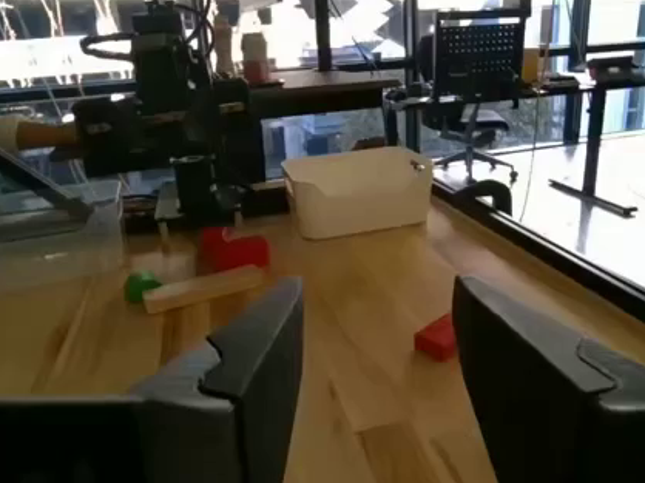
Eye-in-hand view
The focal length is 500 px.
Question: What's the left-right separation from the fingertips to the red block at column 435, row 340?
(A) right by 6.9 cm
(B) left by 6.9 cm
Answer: (A)

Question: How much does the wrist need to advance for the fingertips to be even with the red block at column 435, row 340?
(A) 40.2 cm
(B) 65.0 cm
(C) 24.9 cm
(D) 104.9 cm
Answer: (C)

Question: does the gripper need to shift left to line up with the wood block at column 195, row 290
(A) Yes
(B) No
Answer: (A)

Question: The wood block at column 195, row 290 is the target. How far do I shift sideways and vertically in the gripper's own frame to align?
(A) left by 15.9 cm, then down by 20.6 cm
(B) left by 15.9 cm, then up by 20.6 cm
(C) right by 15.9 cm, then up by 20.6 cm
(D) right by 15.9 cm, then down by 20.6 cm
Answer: (A)

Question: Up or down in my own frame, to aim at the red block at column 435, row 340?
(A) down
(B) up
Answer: (A)

